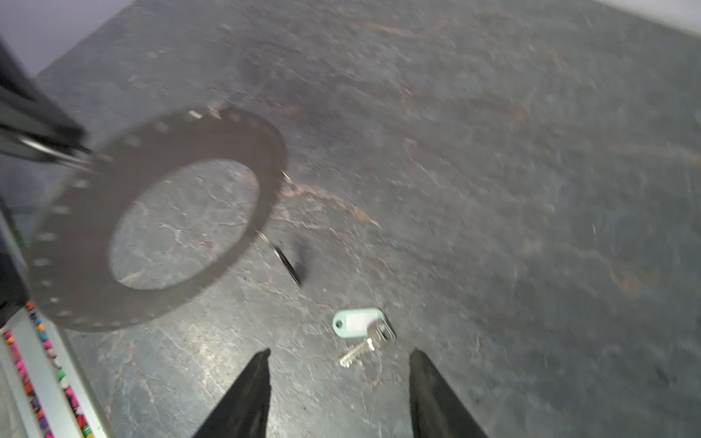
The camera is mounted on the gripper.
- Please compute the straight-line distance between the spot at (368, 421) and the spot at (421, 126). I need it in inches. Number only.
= 11.1
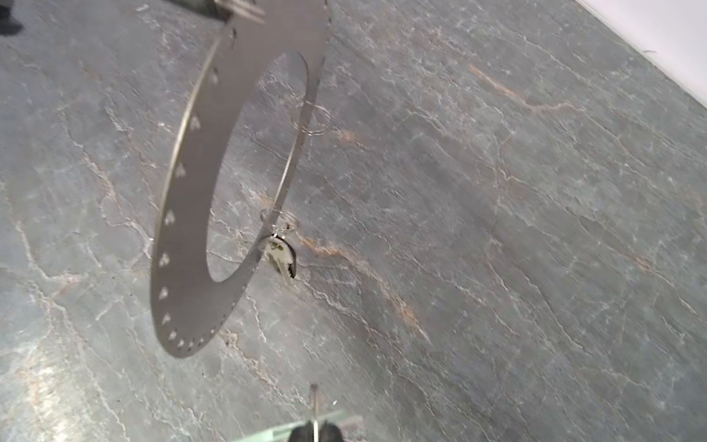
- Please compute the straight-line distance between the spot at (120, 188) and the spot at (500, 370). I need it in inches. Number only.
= 13.0
